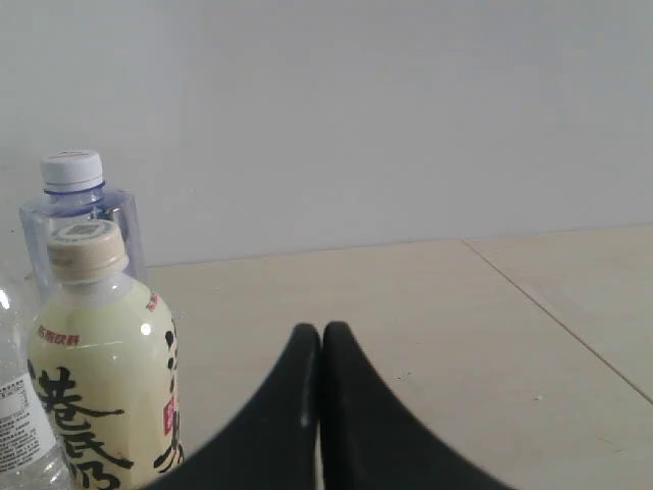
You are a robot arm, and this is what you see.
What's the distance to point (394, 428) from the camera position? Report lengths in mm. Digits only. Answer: 76
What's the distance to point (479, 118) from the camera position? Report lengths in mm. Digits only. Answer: 675
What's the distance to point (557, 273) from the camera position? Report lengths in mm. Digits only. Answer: 647
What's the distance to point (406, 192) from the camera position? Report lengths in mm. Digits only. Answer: 702
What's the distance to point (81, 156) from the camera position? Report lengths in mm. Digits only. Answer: 289
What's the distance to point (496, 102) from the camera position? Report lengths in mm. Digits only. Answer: 670
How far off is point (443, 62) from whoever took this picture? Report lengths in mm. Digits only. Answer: 635
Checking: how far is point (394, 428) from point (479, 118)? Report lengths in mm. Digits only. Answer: 653
